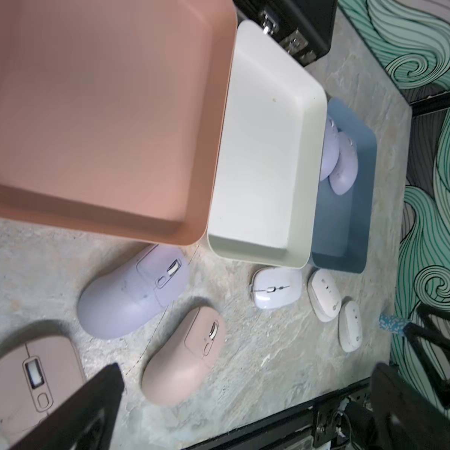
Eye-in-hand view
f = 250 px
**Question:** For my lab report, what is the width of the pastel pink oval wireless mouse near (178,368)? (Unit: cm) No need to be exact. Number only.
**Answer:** 6

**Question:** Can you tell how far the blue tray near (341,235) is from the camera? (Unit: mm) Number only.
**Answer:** 516

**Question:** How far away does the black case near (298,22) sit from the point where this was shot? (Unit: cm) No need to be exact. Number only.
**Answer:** 33

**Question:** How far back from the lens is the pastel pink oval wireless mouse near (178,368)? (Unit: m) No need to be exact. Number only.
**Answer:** 0.27

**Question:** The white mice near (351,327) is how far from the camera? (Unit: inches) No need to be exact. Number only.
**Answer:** 20

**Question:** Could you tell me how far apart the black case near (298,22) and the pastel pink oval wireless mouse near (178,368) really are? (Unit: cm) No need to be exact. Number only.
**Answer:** 42

